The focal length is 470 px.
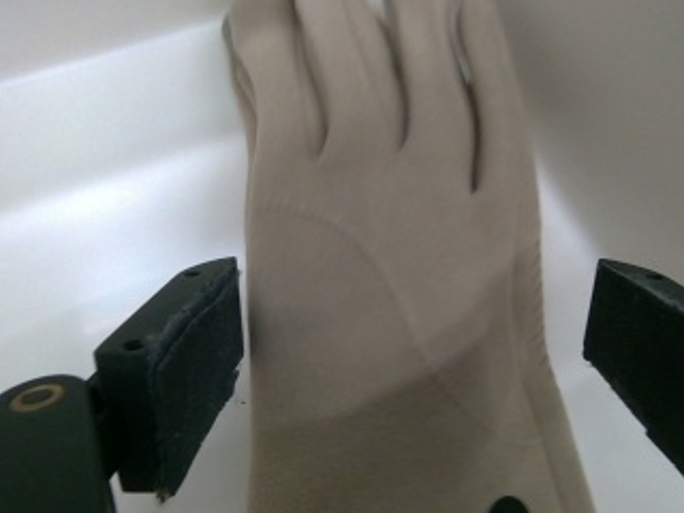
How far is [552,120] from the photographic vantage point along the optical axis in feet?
0.588

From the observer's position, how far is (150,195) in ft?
0.526

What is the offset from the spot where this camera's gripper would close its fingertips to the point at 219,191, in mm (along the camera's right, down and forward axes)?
(-59, -30, 49)

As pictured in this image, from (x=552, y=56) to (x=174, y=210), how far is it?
15.8cm

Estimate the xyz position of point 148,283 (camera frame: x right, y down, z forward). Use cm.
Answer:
(-6.1, 0.9, 15.2)

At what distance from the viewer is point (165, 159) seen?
164mm

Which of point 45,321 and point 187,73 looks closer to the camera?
point 45,321

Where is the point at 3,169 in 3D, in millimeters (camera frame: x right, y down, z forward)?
(-112, -29, 161)

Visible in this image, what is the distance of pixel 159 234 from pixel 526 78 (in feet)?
0.497

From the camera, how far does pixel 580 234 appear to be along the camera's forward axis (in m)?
0.167

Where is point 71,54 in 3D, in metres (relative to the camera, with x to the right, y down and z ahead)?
(-0.097, -0.073, 0.173)

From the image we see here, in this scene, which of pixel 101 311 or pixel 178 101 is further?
pixel 178 101

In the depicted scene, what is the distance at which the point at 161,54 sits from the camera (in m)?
0.177

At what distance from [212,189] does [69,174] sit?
48mm

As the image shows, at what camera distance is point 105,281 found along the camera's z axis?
152mm

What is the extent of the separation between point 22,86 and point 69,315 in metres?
0.086

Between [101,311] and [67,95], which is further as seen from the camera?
[67,95]

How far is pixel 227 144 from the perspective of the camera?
0.548 ft

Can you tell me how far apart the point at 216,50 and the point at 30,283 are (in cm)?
10.4

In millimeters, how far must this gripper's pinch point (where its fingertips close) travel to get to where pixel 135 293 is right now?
91

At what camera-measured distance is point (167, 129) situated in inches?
6.60

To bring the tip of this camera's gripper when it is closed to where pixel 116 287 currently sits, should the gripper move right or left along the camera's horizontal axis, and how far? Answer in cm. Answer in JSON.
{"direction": "left", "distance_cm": 8.9}

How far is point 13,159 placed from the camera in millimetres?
162

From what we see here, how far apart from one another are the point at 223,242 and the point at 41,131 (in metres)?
0.075
